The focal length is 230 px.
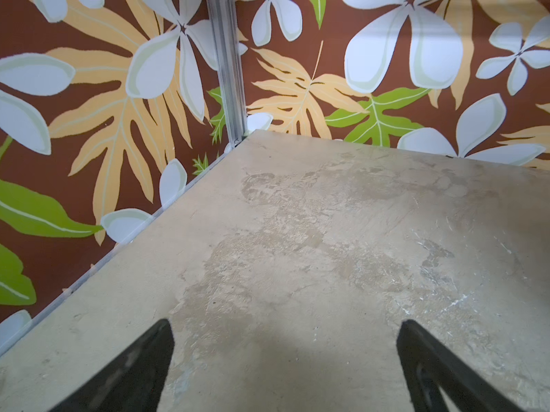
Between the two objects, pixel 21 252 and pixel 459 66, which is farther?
pixel 459 66

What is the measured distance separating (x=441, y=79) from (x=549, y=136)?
19.8 centimetres

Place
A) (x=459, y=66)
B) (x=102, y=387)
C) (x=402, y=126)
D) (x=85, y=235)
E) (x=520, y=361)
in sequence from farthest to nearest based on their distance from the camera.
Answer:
(x=402, y=126) → (x=459, y=66) → (x=85, y=235) → (x=520, y=361) → (x=102, y=387)

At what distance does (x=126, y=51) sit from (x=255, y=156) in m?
0.230

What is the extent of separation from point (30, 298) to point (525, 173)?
2.314ft

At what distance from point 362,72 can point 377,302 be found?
37.8cm

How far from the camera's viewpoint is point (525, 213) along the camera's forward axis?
0.294m

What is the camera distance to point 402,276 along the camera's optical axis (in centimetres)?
23.5

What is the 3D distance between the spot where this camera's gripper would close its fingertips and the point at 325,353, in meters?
0.118

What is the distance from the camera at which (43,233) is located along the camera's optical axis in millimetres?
263

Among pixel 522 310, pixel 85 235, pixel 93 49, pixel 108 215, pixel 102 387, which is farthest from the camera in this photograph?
pixel 108 215

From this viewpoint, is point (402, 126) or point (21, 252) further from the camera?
point (402, 126)

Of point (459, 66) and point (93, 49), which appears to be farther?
point (459, 66)

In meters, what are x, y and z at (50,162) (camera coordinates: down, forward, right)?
(-0.044, 0.256, -0.237)

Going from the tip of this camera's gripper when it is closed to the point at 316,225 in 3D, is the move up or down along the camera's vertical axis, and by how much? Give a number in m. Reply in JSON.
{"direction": "up", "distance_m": 0.026}

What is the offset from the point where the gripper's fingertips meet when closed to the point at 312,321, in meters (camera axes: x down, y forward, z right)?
(0.049, 0.112, 0.030)

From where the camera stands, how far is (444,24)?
0.336 metres

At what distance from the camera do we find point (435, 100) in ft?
1.292

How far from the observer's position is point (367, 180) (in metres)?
0.369

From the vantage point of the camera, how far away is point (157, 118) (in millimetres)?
368

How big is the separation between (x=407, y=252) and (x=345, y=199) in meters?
0.107

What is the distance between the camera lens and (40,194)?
9.98 inches

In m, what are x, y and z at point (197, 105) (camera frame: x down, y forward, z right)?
(-0.178, 0.443, -0.146)

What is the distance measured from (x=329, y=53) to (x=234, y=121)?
24.1 centimetres

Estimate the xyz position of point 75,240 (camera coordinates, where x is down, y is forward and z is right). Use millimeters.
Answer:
(39, 295, -243)

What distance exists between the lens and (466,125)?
15.56 inches

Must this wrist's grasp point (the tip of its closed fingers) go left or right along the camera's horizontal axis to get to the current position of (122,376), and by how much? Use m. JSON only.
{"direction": "left", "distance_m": 0.049}
